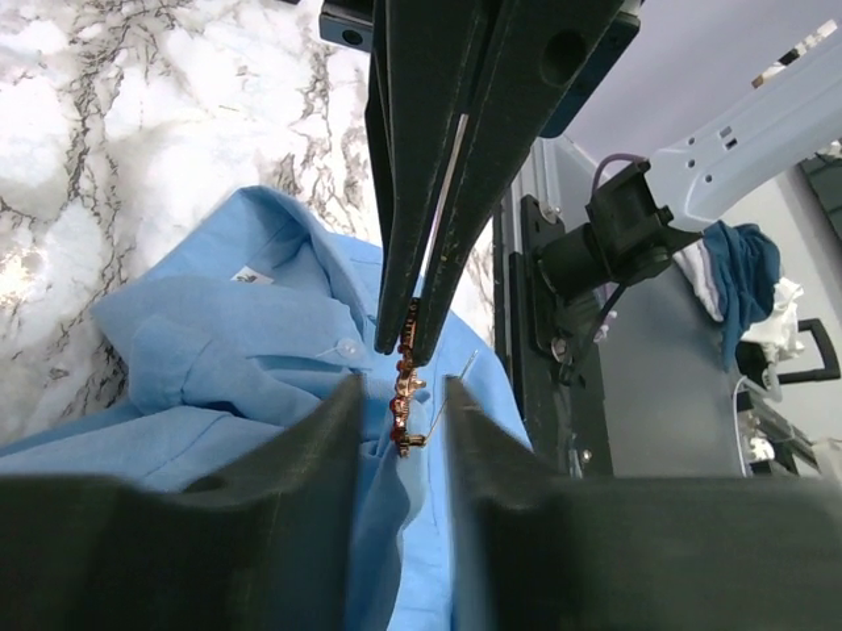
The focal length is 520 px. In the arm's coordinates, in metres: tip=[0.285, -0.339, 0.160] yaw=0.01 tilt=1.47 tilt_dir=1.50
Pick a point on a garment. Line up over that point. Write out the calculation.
Garment: pixel (229, 358)
Where the gripper would land: (219, 486)
Error right in the picture ≈ -0.036 m
Error up in the picture ≈ 0.016 m
Picture right, in the arm's axes = (cos(yaw), sin(yaw)) = (cos(0.01), sin(0.01)) = (1.000, 0.010)
Picture up, in the arm's axes = (-sin(yaw), cos(yaw)) = (-0.010, 1.000)
Move = error right * picture right + error up * picture up = -0.036 * (1.000, 0.010) + 0.016 * (-0.010, 1.000) = (-0.036, 0.016) m
Goal = tip + move = (0.285, -0.339) + (-0.036, 0.016) = (0.249, -0.323) m
Length of the move = sqrt((-0.036)^2 + 0.016^2) = 0.039 m
Lined up already (within 0.02 m)? 0.039 >= 0.02, so no
